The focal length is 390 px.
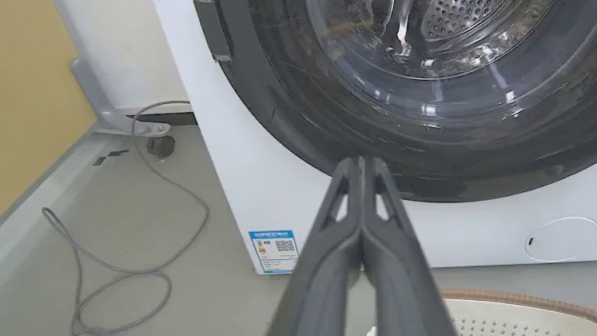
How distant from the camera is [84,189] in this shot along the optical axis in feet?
3.528

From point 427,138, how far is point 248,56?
216 mm

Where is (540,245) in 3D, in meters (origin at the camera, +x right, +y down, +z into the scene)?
(0.378, 0.125, 0.565)

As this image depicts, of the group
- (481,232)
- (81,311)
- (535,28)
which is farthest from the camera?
(81,311)

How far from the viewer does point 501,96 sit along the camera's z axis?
0.426 meters

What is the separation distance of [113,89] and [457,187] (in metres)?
1.027

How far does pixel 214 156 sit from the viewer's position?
1.763 ft

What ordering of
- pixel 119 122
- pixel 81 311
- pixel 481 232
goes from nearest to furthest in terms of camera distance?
1. pixel 481 232
2. pixel 81 311
3. pixel 119 122

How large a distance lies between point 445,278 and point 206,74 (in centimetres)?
48.2

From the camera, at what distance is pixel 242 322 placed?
680 mm

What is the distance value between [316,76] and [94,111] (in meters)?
0.894

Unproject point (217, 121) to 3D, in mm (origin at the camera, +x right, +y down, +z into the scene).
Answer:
(-97, -57, 498)

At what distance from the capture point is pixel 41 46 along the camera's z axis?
969 mm

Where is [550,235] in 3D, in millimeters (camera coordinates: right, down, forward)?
(384, 107, 547)

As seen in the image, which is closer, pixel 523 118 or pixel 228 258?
pixel 523 118

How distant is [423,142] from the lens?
43.6cm

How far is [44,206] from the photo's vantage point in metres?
1.015

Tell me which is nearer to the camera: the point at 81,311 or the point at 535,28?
the point at 535,28

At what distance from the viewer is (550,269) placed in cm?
61.4

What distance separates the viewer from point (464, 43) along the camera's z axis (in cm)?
42.7

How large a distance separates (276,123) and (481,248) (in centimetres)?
38.6

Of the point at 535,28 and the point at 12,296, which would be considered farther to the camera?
the point at 12,296

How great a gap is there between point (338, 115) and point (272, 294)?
396mm
